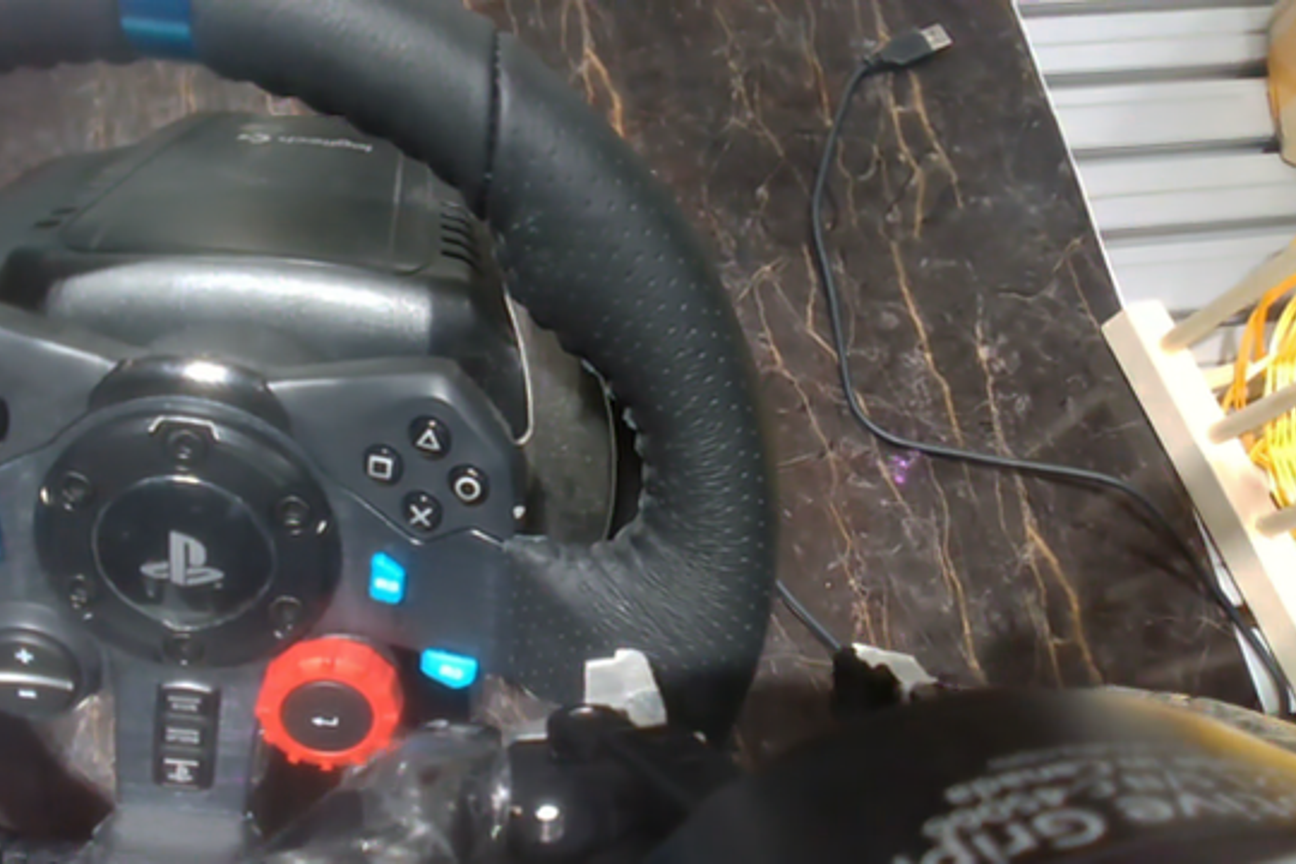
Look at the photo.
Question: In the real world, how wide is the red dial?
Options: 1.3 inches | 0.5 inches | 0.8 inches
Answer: 1.3 inches

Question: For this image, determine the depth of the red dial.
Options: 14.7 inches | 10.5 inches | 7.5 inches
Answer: 10.5 inches

